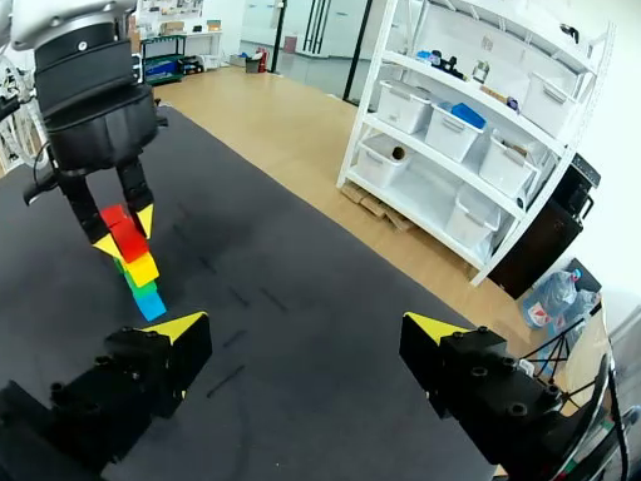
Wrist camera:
Q1. dist the surface at (202, 104) to the surface at (487, 40)? Measure in centimetres. A rough figure will do.
A1. 255

Q2. Find the depth of the surface at (487, 40). Measure in centimetres. A rough figure will do.
A2. 100

Q3. I want to know how far the surface at (202, 104) is from the camera. Measure in centimetres. A rough figure will do.
A3. 225

Q4. From the camera, how far is the surface at (439, 191)? Measure in centimetres. A rough figure will do.
A4. 171

Q5. I'm checking: the surface at (408, 296) further than 80 centimeters from the camera? Return a boolean.
A5. false

